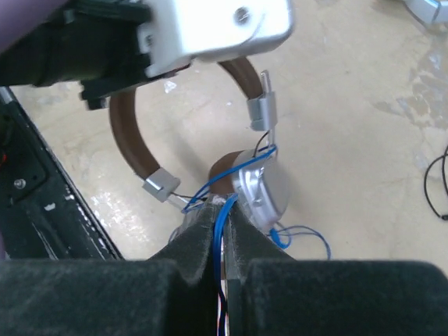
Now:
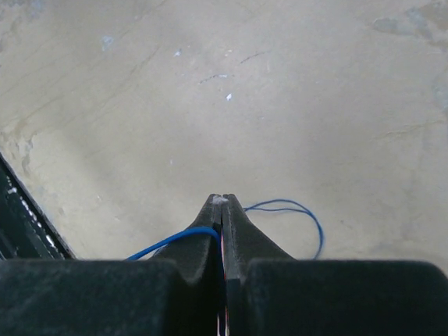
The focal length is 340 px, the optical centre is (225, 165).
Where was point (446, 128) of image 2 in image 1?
[420, 182]
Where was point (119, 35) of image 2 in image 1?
[181, 82]
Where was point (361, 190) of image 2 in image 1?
[362, 220]
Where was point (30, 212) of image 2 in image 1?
[85, 217]
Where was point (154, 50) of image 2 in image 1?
[209, 98]
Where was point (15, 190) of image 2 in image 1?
[72, 197]
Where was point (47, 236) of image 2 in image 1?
[99, 239]
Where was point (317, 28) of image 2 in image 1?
[336, 101]
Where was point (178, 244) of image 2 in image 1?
on the gripper
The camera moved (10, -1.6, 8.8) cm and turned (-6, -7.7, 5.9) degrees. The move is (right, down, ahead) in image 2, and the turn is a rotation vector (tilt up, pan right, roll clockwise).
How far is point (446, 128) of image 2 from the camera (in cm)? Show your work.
In image 1: (420, 182)
Lens distortion: small
Without the rotation = (420, 182) rotated by (6, 7.7, -5.9) degrees = (486, 122)
Parallax in x = 486 - 446 = 40 px
Pixels from centre = 486 - 225 = 261 px
Depth = (focal length × move right - pixels from centre × move ahead) / parallax = (340 × 10 - 261 × 8.8) / 40 = (3400 - 2296.8) / 40 = 1103.2 / 40 = 27.6 cm
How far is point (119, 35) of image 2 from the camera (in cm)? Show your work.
In image 1: (181, 82)
Lens distortion: small
Without the rotation = (181, 82) rotated by (6, 7.7, -5.9) degrees = (216, 47)
Parallax in x = 216 - 119 = 97 px
Pixels from centre = 216 - 225 = -9 px
Depth = (focal length × move right - pixels from centre × move ahead) / parallax = (340 × 10 - (-9) × 8.8) / 97 = (3400 - (-79.2)) / 97 = 3479.2 / 97 = 35.9 cm
